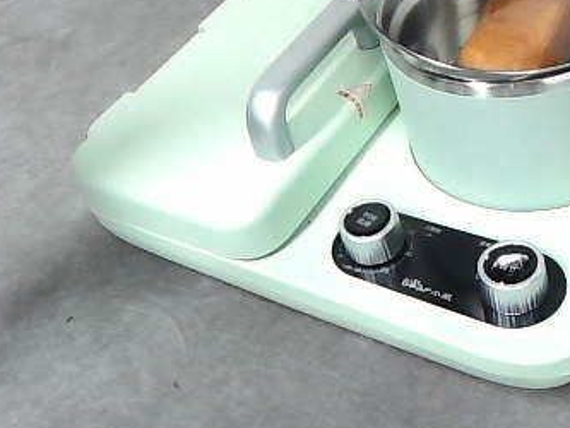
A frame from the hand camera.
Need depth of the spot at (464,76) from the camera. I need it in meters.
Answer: About 0.366 m.
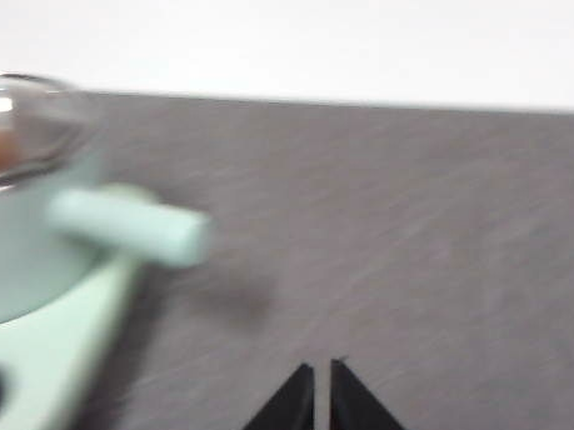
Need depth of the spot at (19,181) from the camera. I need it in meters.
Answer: About 0.306 m.
